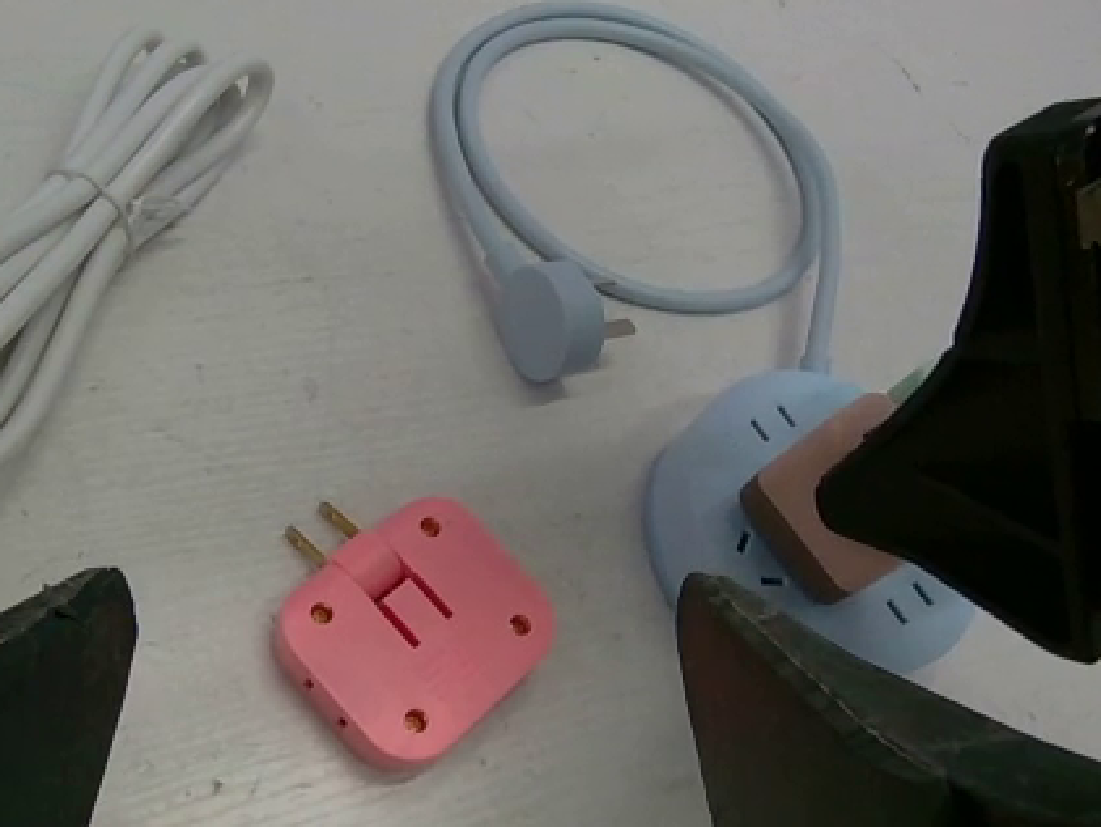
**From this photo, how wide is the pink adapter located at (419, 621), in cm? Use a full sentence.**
The real width of the pink adapter located at (419, 621) is roughly 6.6 cm.

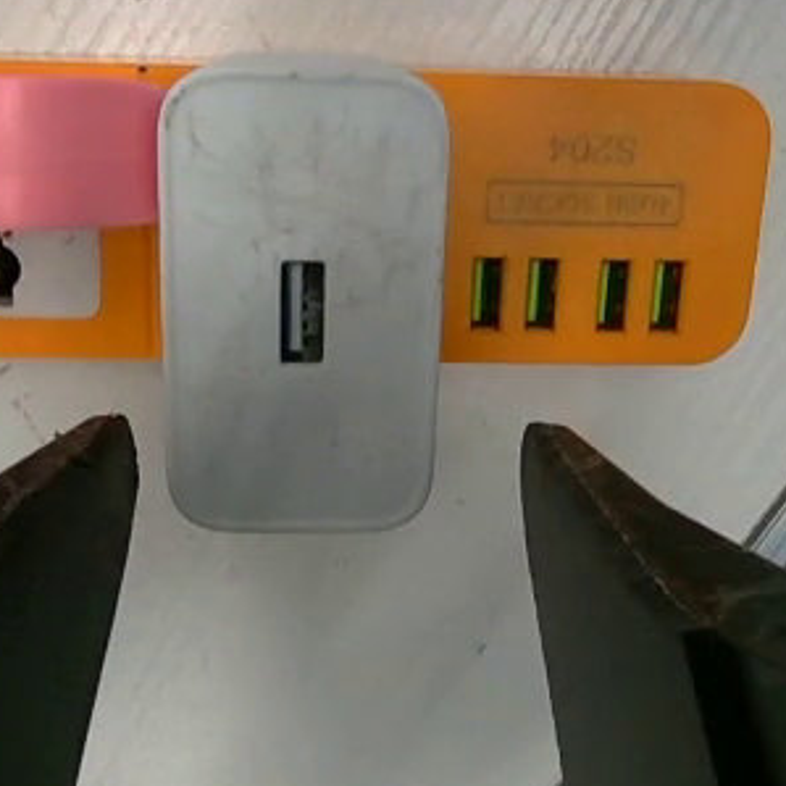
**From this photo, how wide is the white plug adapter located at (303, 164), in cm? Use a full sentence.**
The real width of the white plug adapter located at (303, 164) is roughly 3.1 cm.

